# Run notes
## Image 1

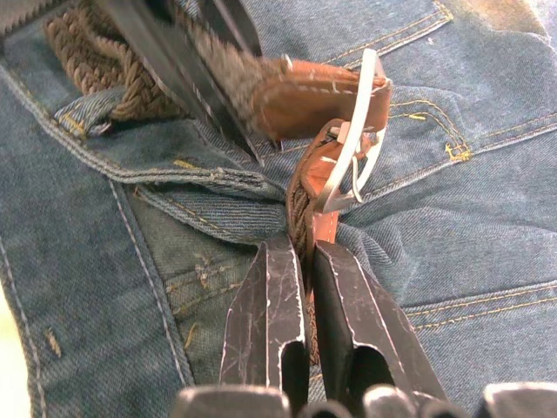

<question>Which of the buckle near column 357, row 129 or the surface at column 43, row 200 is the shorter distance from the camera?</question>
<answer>The nearer one is the buckle near column 357, row 129.</answer>
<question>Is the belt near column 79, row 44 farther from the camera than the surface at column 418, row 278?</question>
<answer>no</answer>
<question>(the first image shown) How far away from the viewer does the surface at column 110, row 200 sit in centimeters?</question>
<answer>Looks like 11.6 centimetres.</answer>
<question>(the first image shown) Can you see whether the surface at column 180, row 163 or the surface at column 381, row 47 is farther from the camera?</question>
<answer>The more distant is the surface at column 381, row 47.</answer>
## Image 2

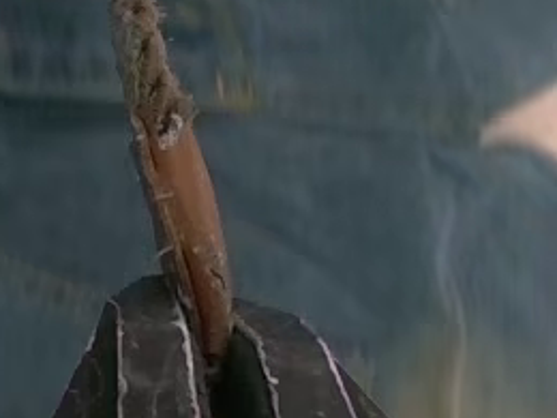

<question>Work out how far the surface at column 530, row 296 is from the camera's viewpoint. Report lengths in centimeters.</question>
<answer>I'd say 39.3 centimetres.</answer>
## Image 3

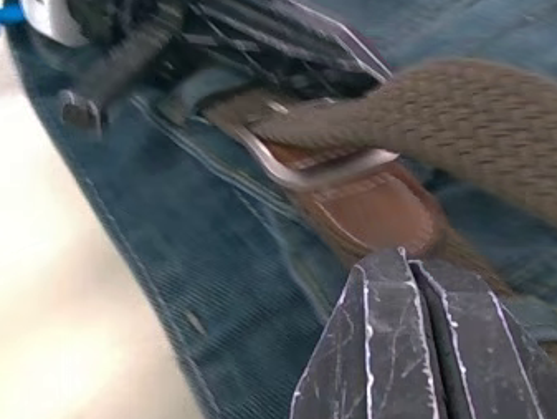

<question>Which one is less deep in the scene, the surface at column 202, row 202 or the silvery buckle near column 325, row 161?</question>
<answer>Pretty sure it's the silvery buckle near column 325, row 161.</answer>
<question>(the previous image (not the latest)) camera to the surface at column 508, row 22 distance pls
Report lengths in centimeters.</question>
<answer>41.1 centimetres from the camera.</answer>
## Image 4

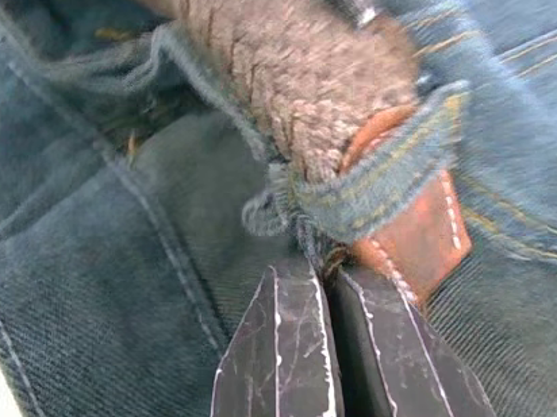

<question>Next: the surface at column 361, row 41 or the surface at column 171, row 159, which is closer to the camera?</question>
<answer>the surface at column 361, row 41</answer>
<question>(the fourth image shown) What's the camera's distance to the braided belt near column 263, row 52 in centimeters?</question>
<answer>Around 9.9 centimetres.</answer>
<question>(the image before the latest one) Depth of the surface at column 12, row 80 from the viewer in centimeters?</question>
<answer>The depth is 25.5 centimetres.</answer>
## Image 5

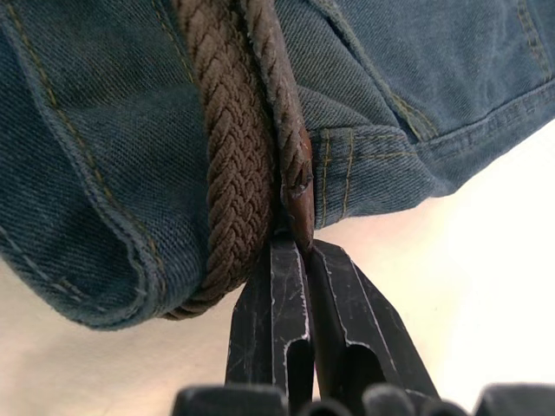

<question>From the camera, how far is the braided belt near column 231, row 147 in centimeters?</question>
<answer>It's roughly 7.5 centimetres from the lens.</answer>
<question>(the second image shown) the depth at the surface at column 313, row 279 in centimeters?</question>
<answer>Close to 29.2 centimetres.</answer>
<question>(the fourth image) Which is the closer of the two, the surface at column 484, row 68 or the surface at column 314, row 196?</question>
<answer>Pretty sure it's the surface at column 314, row 196.</answer>
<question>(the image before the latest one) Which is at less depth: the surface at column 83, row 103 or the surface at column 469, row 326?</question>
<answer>The surface at column 469, row 326 is closer.</answer>
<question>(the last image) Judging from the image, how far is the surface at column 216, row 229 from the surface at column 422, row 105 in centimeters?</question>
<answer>Straight line: 10.5 centimetres.</answer>
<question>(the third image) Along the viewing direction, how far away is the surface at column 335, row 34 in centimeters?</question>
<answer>18.8 centimetres or so.</answer>
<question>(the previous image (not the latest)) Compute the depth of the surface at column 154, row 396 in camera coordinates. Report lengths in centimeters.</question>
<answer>Somewhere near 10.5 centimetres.</answer>
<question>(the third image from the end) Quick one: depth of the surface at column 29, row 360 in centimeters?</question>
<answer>Depth: 17.7 centimetres.</answer>
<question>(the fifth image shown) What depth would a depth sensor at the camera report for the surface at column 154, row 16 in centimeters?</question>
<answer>I'd estimate 8.9 centimetres.</answer>
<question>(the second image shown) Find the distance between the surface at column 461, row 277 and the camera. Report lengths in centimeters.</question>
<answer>Estimated at 34.5 centimetres.</answer>
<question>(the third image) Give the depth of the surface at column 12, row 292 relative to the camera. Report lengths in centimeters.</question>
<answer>It's 19.2 centimetres away.</answer>
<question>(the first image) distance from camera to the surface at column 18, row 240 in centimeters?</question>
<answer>Estimated at 10.6 centimetres.</answer>
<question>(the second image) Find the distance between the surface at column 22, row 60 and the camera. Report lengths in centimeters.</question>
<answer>Approximately 22.1 centimetres.</answer>
